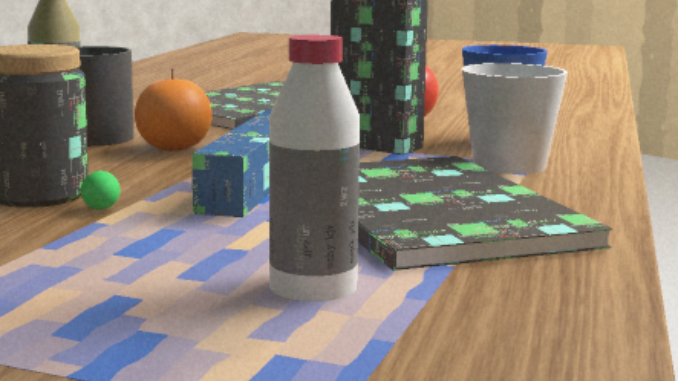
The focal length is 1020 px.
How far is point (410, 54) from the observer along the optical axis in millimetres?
939

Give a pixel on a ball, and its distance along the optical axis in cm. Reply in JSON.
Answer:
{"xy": [100, 190], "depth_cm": 74.5}

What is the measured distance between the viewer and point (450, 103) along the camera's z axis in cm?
124.4

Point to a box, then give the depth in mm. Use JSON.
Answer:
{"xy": [233, 170], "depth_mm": 737}

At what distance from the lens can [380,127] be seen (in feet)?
3.16

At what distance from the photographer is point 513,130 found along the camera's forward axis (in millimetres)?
874

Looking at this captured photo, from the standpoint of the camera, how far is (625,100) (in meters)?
1.28

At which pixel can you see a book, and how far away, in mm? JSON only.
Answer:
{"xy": [461, 216], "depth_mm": 708}

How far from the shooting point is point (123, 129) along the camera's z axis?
39.00 inches

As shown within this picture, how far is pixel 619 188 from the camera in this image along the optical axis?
0.85m
